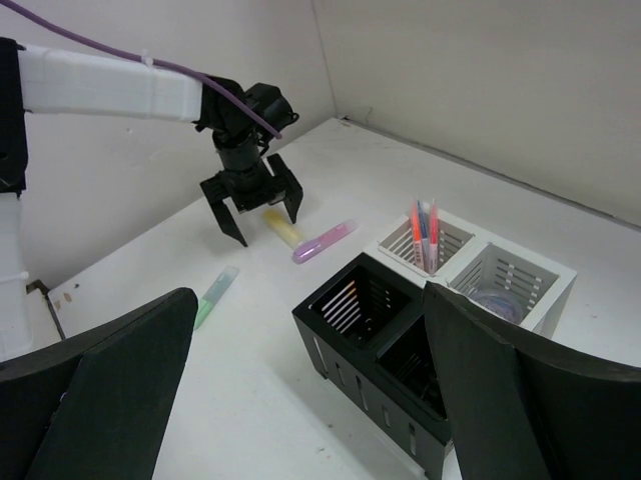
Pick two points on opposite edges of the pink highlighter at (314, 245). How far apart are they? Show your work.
Real span ≈ 12.5 cm
Opposite edges: (292, 259), (355, 223)
Apparent span = √((355 − 292)² + (259 − 223)²) = 73 px
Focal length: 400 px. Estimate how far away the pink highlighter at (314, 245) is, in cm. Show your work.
Depth = focal length × real span / apparent span = 400 × 12.5 / 73 = 68.5 cm
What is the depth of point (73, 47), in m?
0.605
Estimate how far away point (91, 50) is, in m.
0.619
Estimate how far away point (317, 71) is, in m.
0.913
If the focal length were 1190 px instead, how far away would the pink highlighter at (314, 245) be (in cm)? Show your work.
Depth = focal length × real span / apparent span = 1190 × 12.5 / 73 = 203.8 cm
